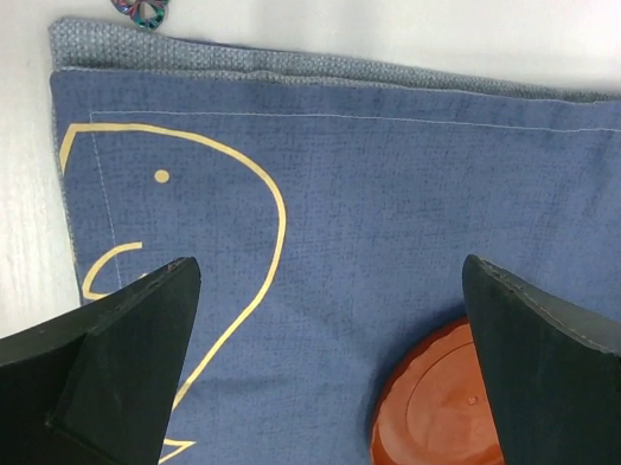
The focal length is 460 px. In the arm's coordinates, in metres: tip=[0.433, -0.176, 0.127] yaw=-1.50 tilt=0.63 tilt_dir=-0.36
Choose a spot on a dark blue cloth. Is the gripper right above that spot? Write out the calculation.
Dark blue cloth: at (399, 183)
Going straight down, the gripper lands at: (272, 189)
Offset right in the picture ≈ 0.073 m
Offset up in the picture ≈ -0.002 m
Picture right, in the arm's axes = (cos(yaw), sin(yaw)) = (cos(-1.50), sin(-1.50)) = (0.071, -0.997)
Picture up, in the arm's axes = (-sin(yaw), cos(yaw)) = (0.997, 0.071)
Move = offset right × picture right + offset up × picture up = 0.073 × (0.071, -0.997) + (-0.002) × (0.997, 0.071) = (0.003, -0.073) m
Target = tip + move = (0.433, -0.176) + (0.003, -0.073) = (0.436, -0.249) m
Length of the move = √(0.003² + (-0.073)²) = 0.073 m
Lined up (within 0.02 m)? 0.073 ≥ 0.02, so no
